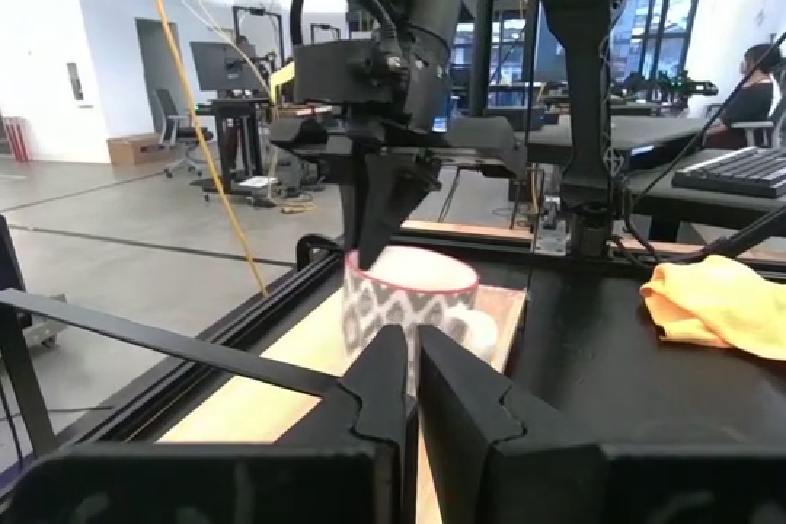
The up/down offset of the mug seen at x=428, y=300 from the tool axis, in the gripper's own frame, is 5.0 centimetres down.
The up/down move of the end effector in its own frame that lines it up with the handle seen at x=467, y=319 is 6.7 centimetres down.
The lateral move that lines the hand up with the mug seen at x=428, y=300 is 2.3 centimetres right.
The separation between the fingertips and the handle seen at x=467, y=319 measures 17.3 centimetres.
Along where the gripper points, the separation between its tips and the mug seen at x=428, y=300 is 13.9 centimetres.
